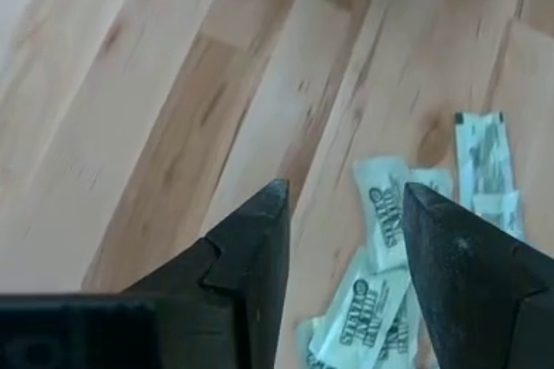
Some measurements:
**How far across, left or right, is the pale sachet located at [382, 173] from the jaws? [cm]**
right by 2.9

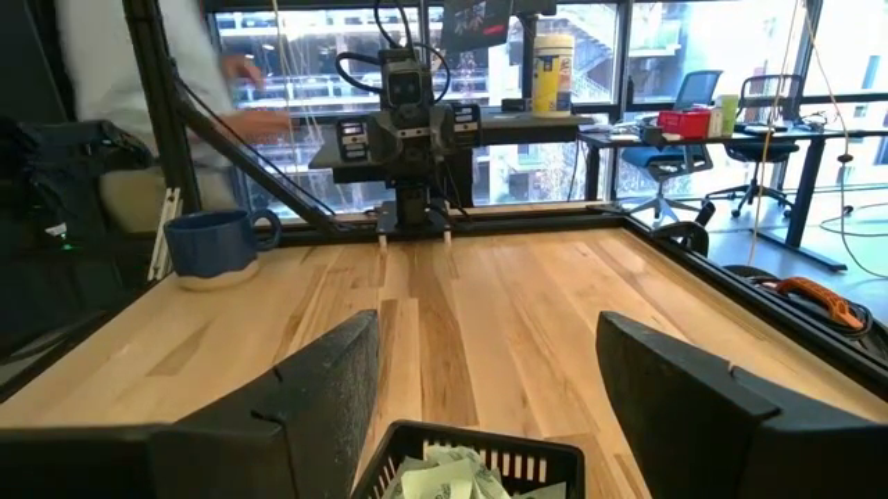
**How far across, left or right, is the black gridded bin located at [537, 465] from the jaws? [cm]**
right by 3.7

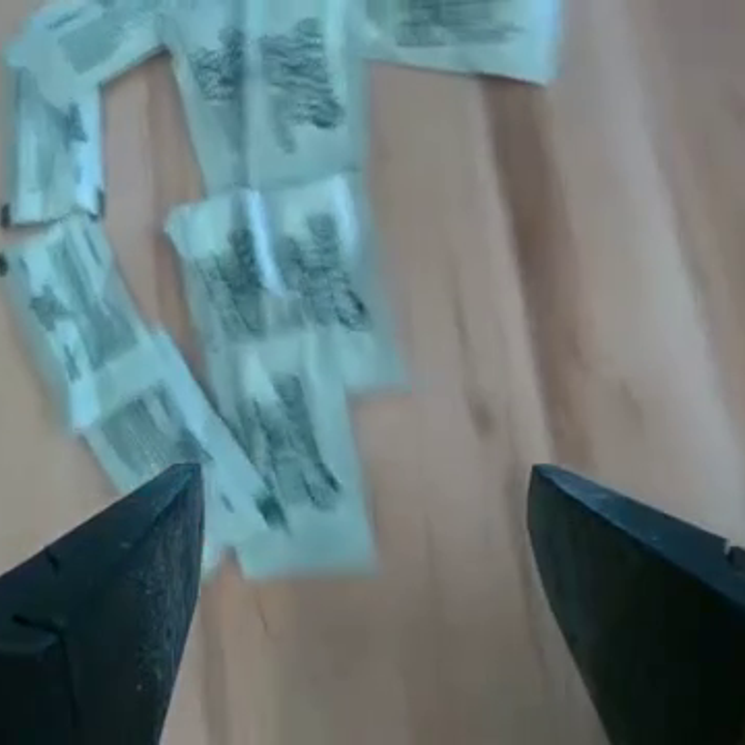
**How far across, left or right, is the pale green sachet located at [477, 38] from the jaws? [cm]**
right by 3.7

